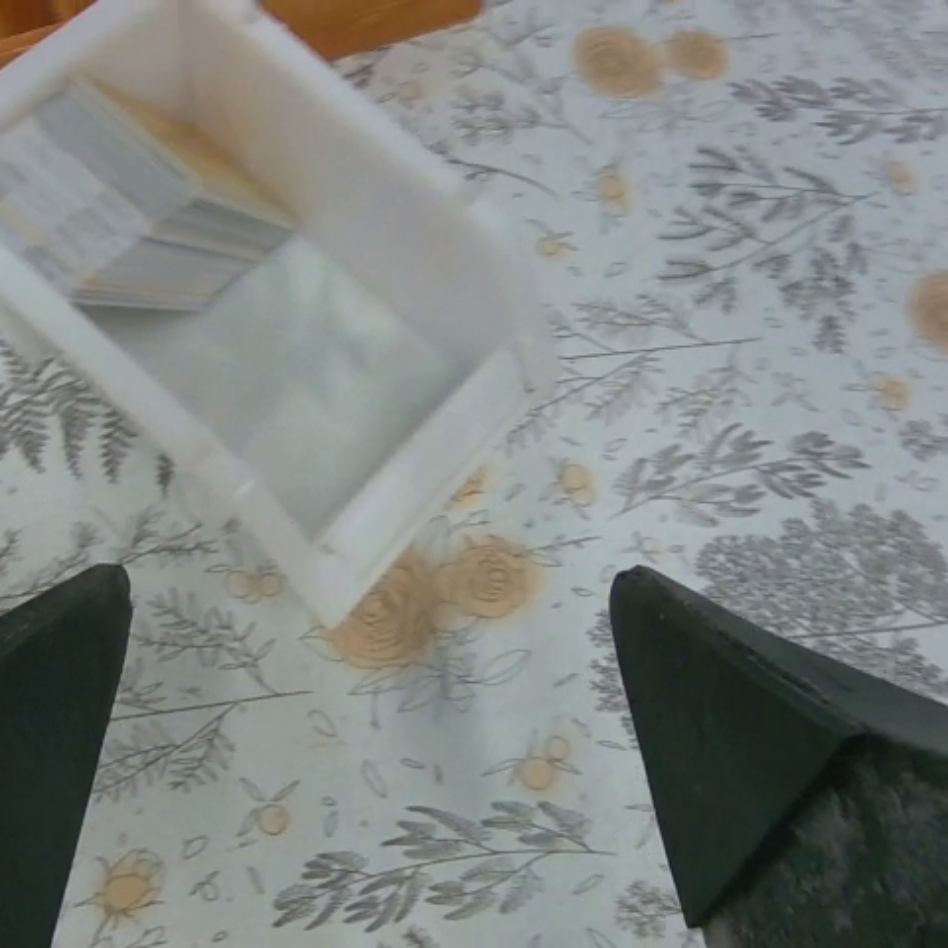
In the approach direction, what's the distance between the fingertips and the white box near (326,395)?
0.144 metres
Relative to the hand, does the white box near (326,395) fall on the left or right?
left
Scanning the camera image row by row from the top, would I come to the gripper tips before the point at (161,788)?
yes
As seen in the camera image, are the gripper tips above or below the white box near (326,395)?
below
